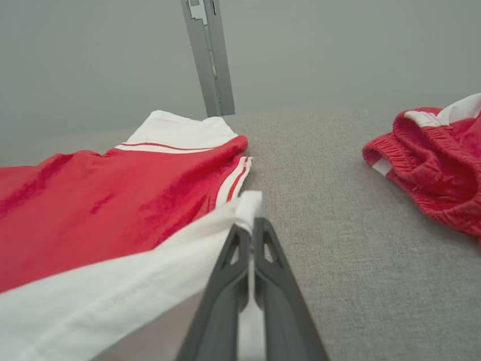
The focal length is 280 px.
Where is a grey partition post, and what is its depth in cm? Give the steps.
Position in the image: (207, 42)
Edge pixels: (194, 58), (226, 54)
Size in pixels = √((226 - 194)² + (58 - 54)²) = 32 px
True size ≈ 7.5 cm
Depth = focal length × true size / size in pixels = 280 × 7.5 / 32 = 65.6 cm
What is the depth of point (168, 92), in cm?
70.4
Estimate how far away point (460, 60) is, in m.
0.645
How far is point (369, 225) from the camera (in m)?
0.215
